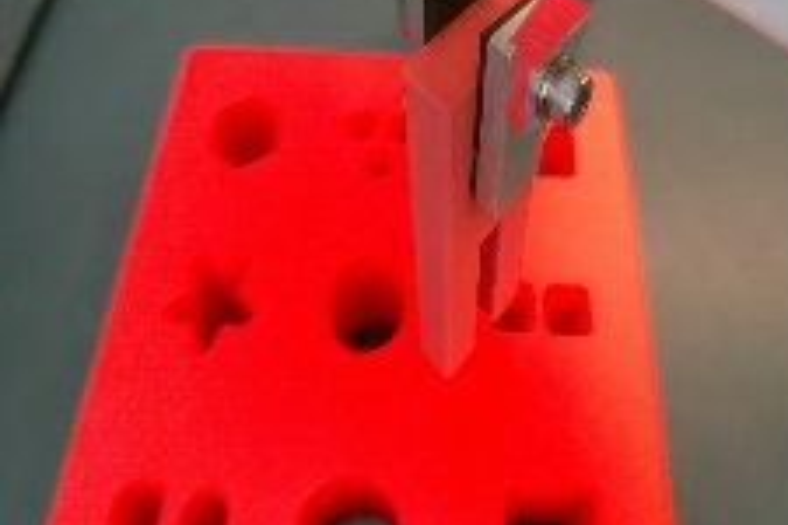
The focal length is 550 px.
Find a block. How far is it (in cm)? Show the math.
Pixel: (264, 393)
Edge pixels: (92, 376), (653, 376)
Size in pixels = 653 − 92 = 561 px
Real size ≈ 22.9 cm
Depth = focal length × real size / size in pixels = 550 × 22.9 / 561 = 22.5 cm
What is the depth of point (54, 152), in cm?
32.4
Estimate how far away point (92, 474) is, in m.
0.205
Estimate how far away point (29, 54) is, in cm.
35.6
